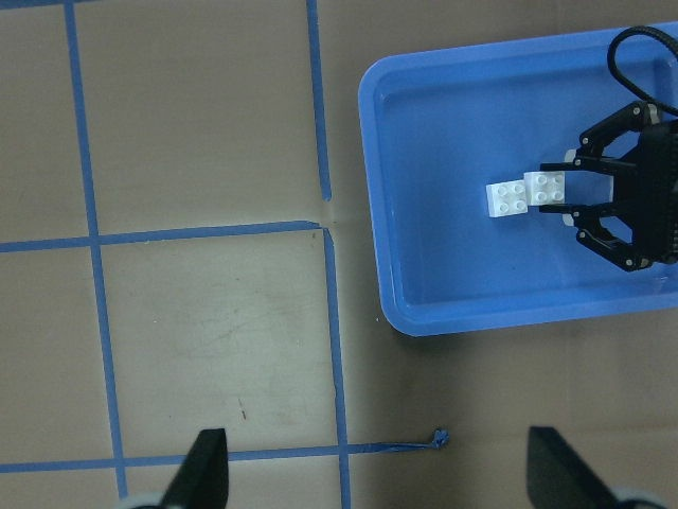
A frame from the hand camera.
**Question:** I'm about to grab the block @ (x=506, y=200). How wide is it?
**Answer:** 1.5 in.

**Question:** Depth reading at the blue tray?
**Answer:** 19.2 in.

